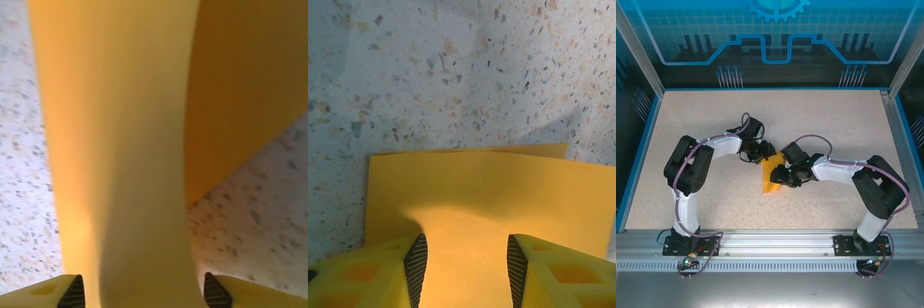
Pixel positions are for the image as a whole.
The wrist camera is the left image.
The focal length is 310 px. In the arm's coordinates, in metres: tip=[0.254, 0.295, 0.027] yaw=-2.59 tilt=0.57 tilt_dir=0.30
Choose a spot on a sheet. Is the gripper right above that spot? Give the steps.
Sheet: at (115, 139)
Where the gripper would land: (172, 259)
Error right in the image ≈ -0.023 m
Error up in the image ≈ 0.040 m
Image right, in the arm's axes = (cos(yaw), sin(yaw)) = (cos(-2.59), sin(-2.59)) = (-0.852, -0.524)
Image up, in the arm's axes = (-sin(yaw), cos(yaw)) = (0.524, -0.852)
Move = error right * image right + error up * image up = -0.023 * (-0.852, -0.524) + 0.040 * (0.524, -0.852) = (0.041, -0.022) m
Goal = tip + move = (0.254, 0.295) + (0.041, -0.022) = (0.295, 0.273) m
Distance to move = sqrt(0.041^2 + (-0.022)^2) = 0.047 m
Lined up (within 0.02 m)? 0.047 >= 0.02, so no
